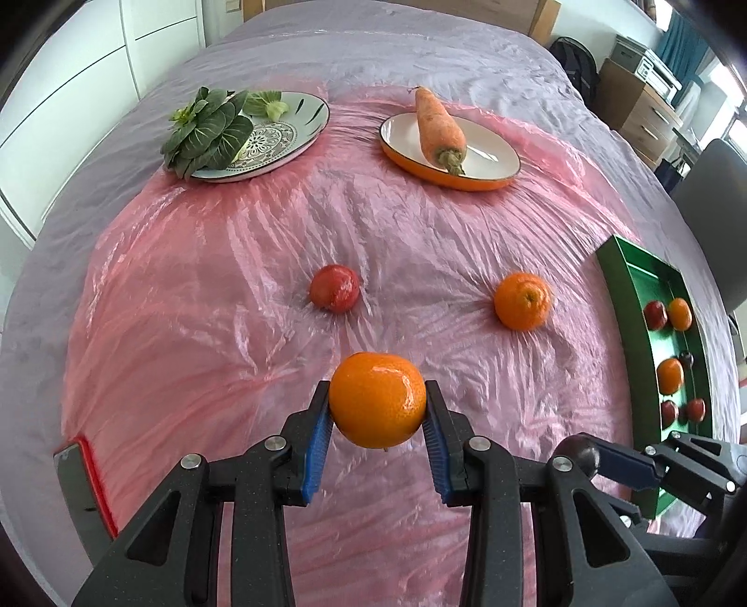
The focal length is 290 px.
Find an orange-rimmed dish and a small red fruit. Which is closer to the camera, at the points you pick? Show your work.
Orange-rimmed dish: pixel (491, 165), depth: about 28.9 cm
Small red fruit: pixel (335, 287), depth: about 18.5 cm
Depths: 18.5 < 28.9
Answer: small red fruit
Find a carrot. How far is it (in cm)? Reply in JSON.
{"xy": [442, 137], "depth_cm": 24.2}
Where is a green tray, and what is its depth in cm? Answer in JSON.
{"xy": [618, 260], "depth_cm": 21.9}
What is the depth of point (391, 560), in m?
0.128
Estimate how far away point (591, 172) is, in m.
0.295
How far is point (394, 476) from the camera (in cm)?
15.2
